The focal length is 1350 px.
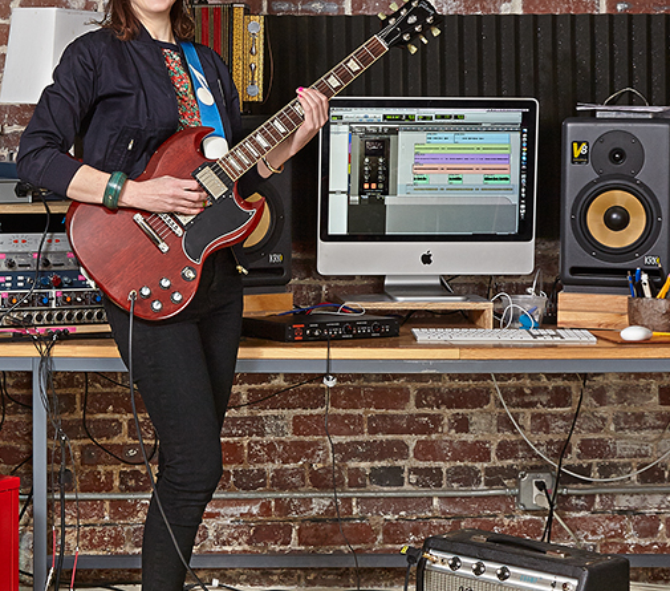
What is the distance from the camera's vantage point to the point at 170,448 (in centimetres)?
290

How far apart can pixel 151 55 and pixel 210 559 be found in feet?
5.39

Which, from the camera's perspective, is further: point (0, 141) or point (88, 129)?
point (0, 141)

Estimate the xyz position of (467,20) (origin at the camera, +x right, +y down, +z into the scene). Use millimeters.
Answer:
(388, -807, 3984)

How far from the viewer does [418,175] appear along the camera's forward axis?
146 inches

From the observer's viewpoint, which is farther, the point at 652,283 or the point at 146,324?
the point at 652,283

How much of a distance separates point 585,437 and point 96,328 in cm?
163

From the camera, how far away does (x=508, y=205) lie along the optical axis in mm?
3757

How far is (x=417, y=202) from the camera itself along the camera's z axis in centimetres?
372

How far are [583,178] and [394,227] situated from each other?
20.4 inches

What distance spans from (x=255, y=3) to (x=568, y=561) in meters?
1.87

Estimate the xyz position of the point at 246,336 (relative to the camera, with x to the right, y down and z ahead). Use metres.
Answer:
(-0.23, 0.10, 3.45)

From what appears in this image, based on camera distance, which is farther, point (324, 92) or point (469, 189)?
point (469, 189)

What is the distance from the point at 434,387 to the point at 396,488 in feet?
1.06

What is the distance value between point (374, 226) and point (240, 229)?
2.87 feet

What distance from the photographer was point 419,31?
128 inches

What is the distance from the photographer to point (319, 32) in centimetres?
391

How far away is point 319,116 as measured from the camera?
9.80 feet

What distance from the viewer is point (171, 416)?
2.88 m

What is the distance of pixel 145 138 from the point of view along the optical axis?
9.56 ft

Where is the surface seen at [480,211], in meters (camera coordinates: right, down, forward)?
(0.40, -0.23, 3.75)
